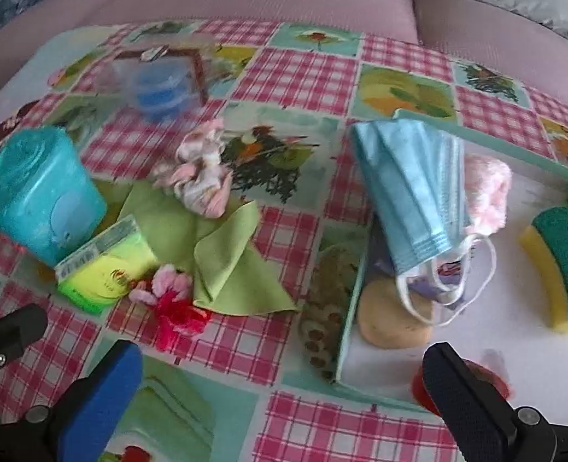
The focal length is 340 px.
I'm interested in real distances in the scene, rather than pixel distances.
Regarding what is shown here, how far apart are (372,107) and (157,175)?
0.22 m

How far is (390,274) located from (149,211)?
0.596ft

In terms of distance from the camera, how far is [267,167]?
0.27 metres

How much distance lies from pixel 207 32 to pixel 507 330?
50.7 cm

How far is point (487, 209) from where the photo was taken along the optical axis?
19.0 cm

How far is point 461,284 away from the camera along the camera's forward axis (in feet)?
0.56

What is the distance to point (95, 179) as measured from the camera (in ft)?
0.90

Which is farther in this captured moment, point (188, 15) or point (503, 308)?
point (188, 15)

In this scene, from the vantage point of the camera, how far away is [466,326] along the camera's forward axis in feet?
0.64

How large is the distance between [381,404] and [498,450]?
0.430 ft

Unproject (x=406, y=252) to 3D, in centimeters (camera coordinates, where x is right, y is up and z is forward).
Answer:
(6.6, -1.1, 17.2)

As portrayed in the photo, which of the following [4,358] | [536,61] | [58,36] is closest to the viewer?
[4,358]

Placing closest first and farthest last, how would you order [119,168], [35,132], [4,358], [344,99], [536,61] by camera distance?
1. [4,358]
2. [35,132]
3. [119,168]
4. [344,99]
5. [536,61]

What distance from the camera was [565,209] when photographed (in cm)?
20.4

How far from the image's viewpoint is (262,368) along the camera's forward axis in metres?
0.19

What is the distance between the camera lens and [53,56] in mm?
434

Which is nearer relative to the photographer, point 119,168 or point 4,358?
point 4,358

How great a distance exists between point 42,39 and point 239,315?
2.982ft

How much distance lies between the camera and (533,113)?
0.33 m

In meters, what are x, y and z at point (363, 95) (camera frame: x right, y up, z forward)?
(0.085, 0.144, 0.330)

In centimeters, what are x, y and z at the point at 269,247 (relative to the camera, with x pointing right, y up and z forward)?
(-1.0, -1.2, 23.3)

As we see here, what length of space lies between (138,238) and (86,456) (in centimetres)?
14.3

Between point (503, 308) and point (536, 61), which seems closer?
point (503, 308)
